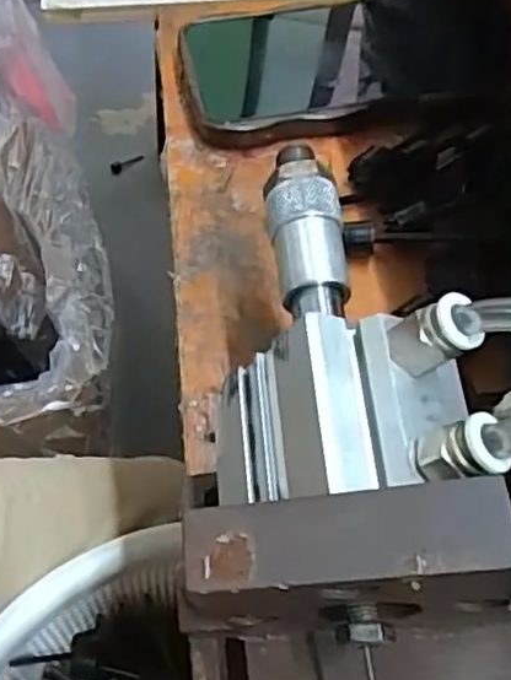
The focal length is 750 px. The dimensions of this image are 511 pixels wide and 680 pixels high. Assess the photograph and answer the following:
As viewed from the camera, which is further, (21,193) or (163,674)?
(21,193)

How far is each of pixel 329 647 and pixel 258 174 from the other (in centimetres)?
21.4

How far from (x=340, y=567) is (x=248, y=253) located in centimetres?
18.8

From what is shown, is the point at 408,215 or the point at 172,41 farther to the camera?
the point at 172,41

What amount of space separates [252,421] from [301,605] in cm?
5.2

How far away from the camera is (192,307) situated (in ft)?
1.03

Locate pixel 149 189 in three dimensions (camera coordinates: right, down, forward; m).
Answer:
(-0.185, -0.253, 1.255)

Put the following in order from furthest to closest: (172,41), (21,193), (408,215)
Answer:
(21,193) > (172,41) > (408,215)

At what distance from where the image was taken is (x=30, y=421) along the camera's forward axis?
55.0cm

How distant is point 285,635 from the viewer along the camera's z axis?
0.736 feet

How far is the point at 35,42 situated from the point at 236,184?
760 mm

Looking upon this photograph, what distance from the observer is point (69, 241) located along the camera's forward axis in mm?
640

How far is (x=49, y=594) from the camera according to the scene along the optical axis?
41.8 cm

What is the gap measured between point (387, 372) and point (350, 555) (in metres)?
0.05

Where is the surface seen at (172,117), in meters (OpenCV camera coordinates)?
(-0.043, -0.109, 0.368)

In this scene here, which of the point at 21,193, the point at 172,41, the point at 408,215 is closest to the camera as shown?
the point at 408,215

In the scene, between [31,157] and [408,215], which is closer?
[408,215]

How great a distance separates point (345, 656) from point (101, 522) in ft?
0.91

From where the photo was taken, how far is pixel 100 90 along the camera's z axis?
1.34 m

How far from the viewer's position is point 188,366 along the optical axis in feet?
0.98

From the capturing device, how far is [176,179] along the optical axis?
13.69 inches

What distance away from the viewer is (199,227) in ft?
1.09

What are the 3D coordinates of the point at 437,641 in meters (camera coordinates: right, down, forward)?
(0.049, 0.084, 0.216)
